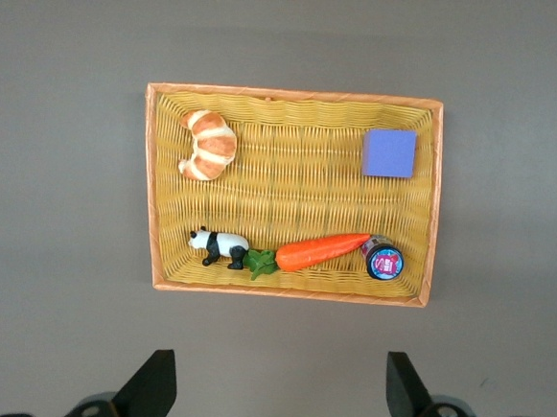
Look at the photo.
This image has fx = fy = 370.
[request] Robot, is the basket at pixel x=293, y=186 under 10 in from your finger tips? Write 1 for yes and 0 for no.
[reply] 0
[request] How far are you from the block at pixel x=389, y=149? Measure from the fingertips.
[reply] Approximately 0.390 m
